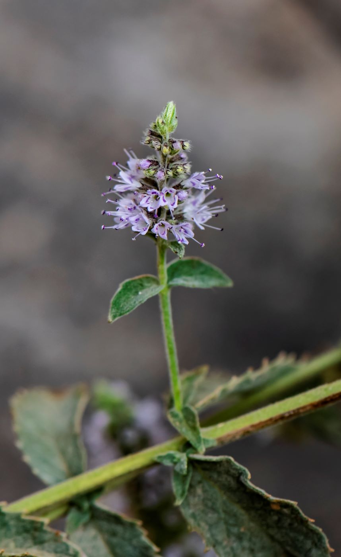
- How broad is the large leaf at (51, 430)?
- 19 millimetres
- What's the small leaf on stem at (196, 274)'s width?
- 7 millimetres
- What distance is there between the small leaf on stem at (196, 274) and the green leaf underside at (250, 380)?
- 41 millimetres
- Estimate how far from the lens the large leaf at (51, 430) is.
- 247 millimetres
- For my lab report, what is the width of the flower cluster at (162, 188)?
- 31 millimetres
- Quick question, how long is the green stem at (169, 326)?
- 41 millimetres
- Which sits in front relative to the camera, the flower cluster at (162, 188) or the green leaf underside at (250, 380)?
- the flower cluster
- What is the length of the small leaf on stem at (196, 274) at its widest or tallest, whichever is longer?
- 16 millimetres
